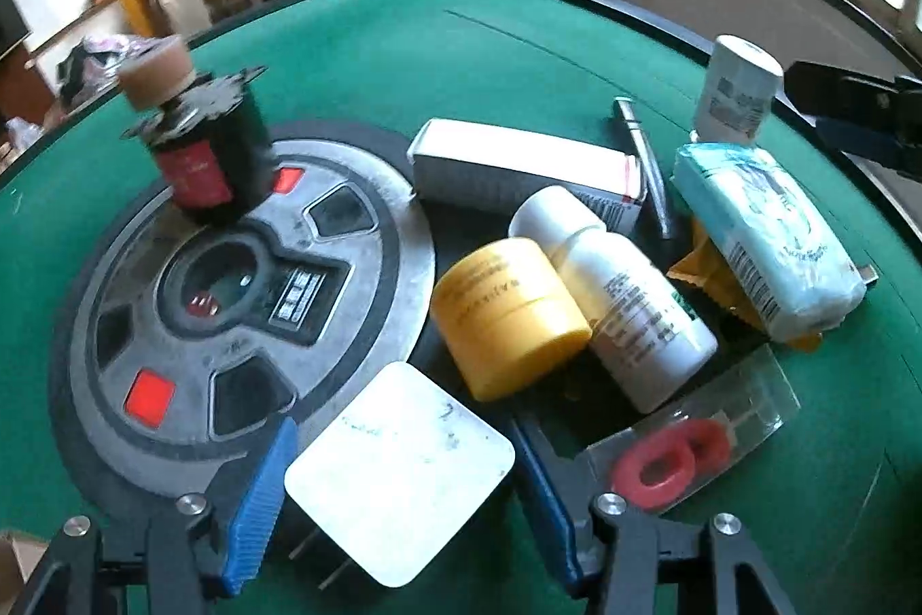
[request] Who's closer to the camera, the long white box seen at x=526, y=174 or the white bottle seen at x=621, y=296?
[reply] The white bottle.
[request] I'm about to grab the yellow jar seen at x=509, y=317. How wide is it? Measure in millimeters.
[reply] Approx. 39mm.
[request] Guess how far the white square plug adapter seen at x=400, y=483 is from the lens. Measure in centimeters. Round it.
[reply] Approx. 10cm.
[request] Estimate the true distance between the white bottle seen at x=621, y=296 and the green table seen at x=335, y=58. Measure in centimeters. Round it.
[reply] Approx. 28cm.
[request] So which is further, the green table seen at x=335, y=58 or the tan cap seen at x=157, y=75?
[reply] The green table.
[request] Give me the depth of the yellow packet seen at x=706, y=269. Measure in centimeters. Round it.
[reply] Approx. 11cm.
